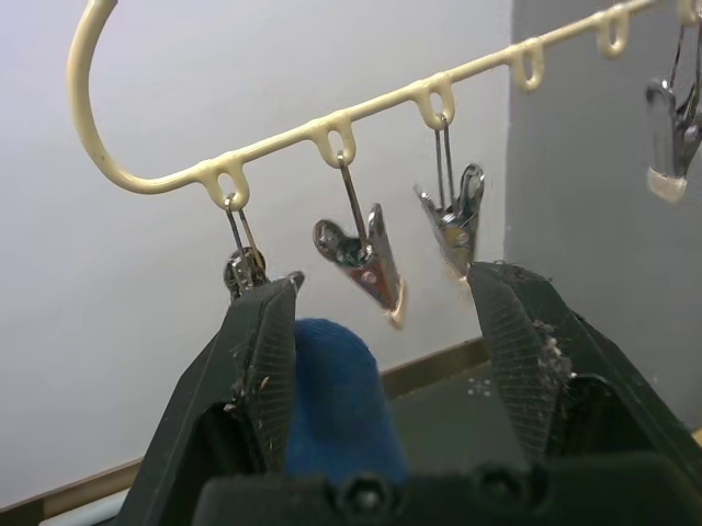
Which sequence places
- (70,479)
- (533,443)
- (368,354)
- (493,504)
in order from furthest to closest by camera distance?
(70,479)
(368,354)
(533,443)
(493,504)

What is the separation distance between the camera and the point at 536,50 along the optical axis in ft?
0.63

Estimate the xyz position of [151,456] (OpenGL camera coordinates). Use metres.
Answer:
(-0.029, -0.028, -0.061)

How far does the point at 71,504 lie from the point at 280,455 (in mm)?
1110

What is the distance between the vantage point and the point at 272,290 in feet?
0.29

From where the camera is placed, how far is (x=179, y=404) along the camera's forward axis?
2.56 inches

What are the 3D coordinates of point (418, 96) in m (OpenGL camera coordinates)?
(0.028, 0.071, -0.188)

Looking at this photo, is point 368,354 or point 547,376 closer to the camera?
point 547,376

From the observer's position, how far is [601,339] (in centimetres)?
7.0

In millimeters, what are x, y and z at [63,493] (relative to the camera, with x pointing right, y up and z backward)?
(-601, -479, -880)

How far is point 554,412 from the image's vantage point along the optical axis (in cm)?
6.7

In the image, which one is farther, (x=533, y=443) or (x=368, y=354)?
(x=368, y=354)

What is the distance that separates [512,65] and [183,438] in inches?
7.87

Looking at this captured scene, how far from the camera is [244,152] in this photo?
161 millimetres

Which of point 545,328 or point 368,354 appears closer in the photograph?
point 545,328

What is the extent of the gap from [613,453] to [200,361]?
0.07 meters

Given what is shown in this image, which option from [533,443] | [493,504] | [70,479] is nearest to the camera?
[493,504]

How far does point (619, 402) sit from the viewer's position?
6.2cm

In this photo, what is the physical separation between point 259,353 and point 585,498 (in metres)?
0.05

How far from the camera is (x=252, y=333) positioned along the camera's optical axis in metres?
0.07

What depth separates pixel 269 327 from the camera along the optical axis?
0.08 metres

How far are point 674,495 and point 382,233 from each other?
5.08 inches

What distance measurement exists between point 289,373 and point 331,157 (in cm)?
11.2
